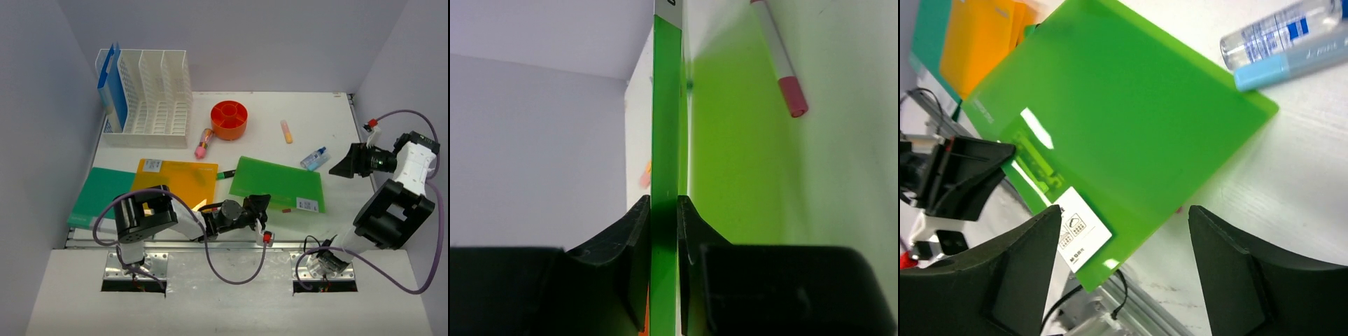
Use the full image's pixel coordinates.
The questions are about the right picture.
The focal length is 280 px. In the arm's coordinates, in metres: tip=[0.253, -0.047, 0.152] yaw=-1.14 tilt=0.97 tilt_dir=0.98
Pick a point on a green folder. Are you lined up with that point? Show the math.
Green folder: pixel (1110, 105)
Spot straight below the gripper: (1226, 184)
Gap right in the picture ≈ -0.102 m
Gap up in the picture ≈ 0.084 m
Picture right, in the arm's axes = (cos(yaw), sin(yaw)) = (cos(-1.14), sin(-1.14)) = (0.418, -0.909)
Picture up, in the arm's axes = (-sin(yaw), cos(yaw)) = (0.909, 0.418)
Move = gap right * picture right + gap up * picture up = -0.102 * (0.418, -0.909) + 0.084 * (0.909, 0.418) = (0.034, 0.128) m
New position = tip + move = (0.253, -0.047) + (0.034, 0.128) = (0.287, 0.081) m
Distance to move = sqrt(0.034^2 + 0.128^2) = 0.132 m
Lined up (within 0.02 m)? 0.132 >= 0.02, so no
